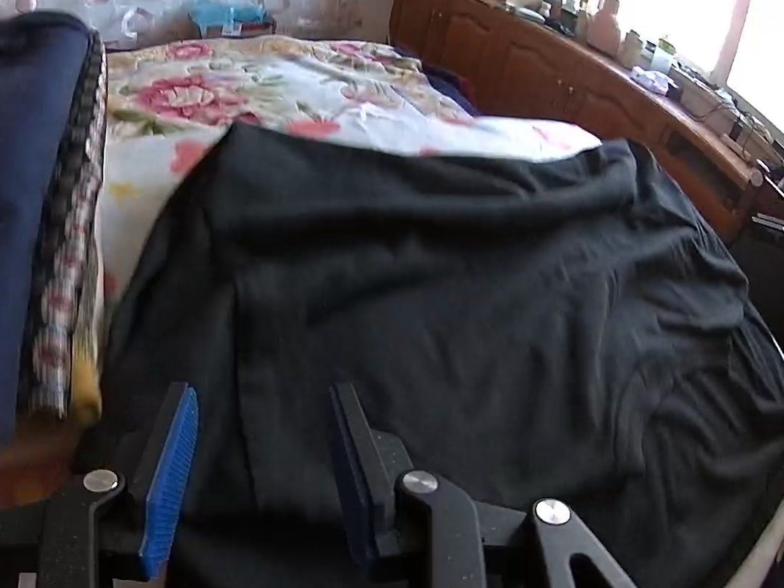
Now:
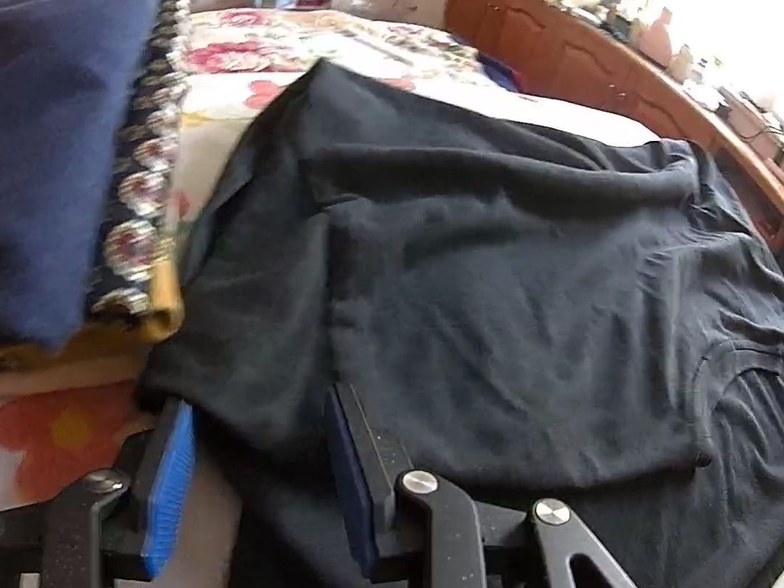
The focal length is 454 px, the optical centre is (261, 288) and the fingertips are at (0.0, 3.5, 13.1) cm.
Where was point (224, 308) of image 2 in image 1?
[140, 391]
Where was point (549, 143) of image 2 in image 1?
[468, 174]
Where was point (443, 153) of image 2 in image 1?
[346, 212]
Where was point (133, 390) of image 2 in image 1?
[70, 463]
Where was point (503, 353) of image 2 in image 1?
[405, 401]
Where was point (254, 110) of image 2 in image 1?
[177, 176]
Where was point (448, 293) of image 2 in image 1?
[351, 349]
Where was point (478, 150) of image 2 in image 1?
[387, 198]
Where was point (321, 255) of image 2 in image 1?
[227, 329]
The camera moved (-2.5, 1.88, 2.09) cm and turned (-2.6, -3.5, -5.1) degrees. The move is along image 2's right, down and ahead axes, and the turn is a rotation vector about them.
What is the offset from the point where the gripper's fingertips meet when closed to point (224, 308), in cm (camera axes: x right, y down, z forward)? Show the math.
Same point in image 1: (140, 391)
Lens distortion: too large to triangulate
Depth ≈ 14.7 cm
Right of the camera = (x - centre x) × depth / focal length = (224 - 261) × 14.7 / 454 = -1.2 cm
Down from the camera = (y - centre y) × depth / focal length = (308 - 288) × 14.7 / 454 = 0.6 cm
From the fingertips = (right, down, depth) - fingertips = (-1.2, 0.6, 14.7) - (0.0, 3.5, 13.1) = (-1.2, -2.9, 1.6) cm
Between the fingers? no
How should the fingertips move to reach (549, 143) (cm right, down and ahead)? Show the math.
Same point in image 1: (468, 174)
Lens distortion: too large to triangulate
Depth ≈ 24.6 cm
Right of the camera ≈ 19.2 cm
Down from the camera ≈ -9.7 cm
From the fingertips = (right, down, depth) - fingertips = (19.2, -9.7, 24.6) - (0.0, 3.5, 13.1) = (19.2, -13.2, 11.5) cm
Between the fingers? no
